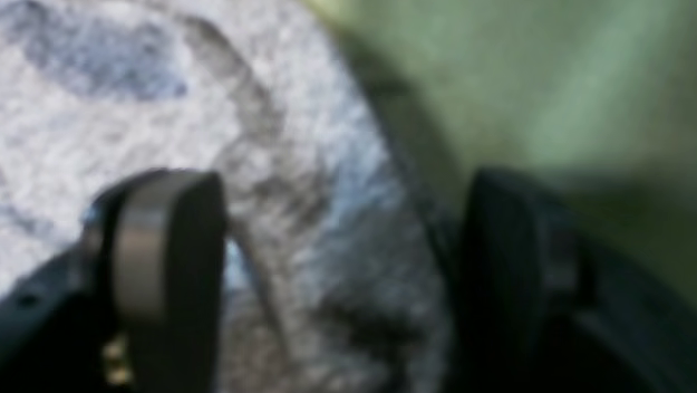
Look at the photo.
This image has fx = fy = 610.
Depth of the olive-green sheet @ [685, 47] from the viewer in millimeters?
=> About 104 mm.
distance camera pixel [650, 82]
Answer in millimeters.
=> About 105 mm.
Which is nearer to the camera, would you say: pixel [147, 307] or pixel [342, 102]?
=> Pixel [147, 307].
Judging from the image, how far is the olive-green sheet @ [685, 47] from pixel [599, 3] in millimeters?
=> About 17 mm.
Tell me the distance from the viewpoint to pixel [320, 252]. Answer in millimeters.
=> About 105 mm.
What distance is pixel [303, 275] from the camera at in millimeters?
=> About 105 mm.
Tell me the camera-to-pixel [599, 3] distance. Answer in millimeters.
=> About 111 mm.
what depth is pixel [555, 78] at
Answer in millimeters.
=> About 111 mm.
